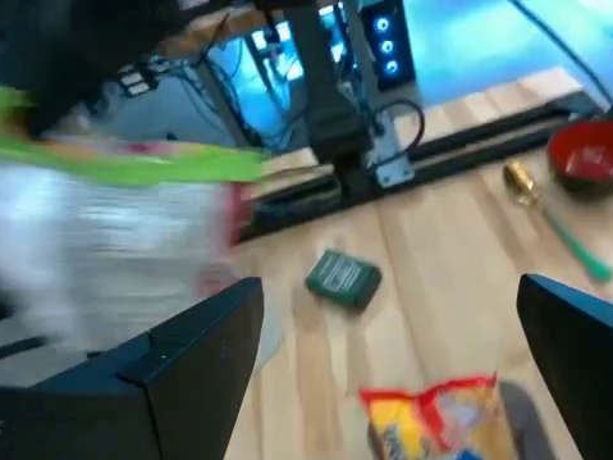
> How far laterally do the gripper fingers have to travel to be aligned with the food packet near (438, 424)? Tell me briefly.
Taken left-right from the claw, the food packet near (438, 424) is located 4.9 cm right.
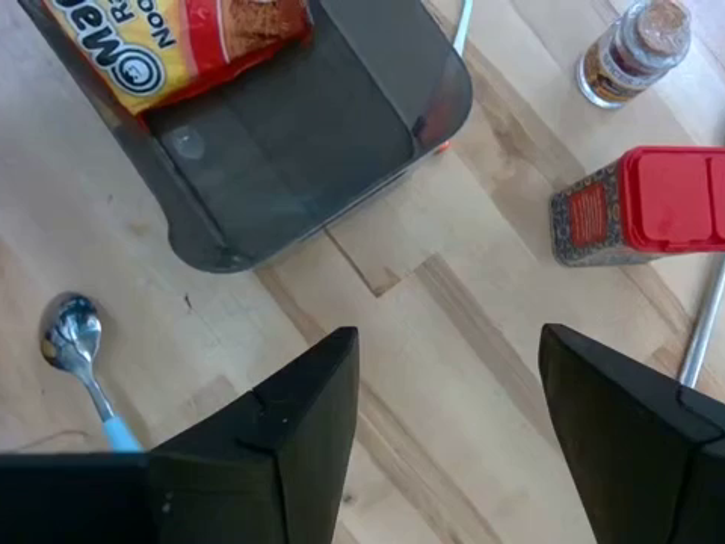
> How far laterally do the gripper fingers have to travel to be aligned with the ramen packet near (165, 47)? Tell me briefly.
Taken left-right from the claw, the ramen packet near (165, 47) is located 12.7 cm left.
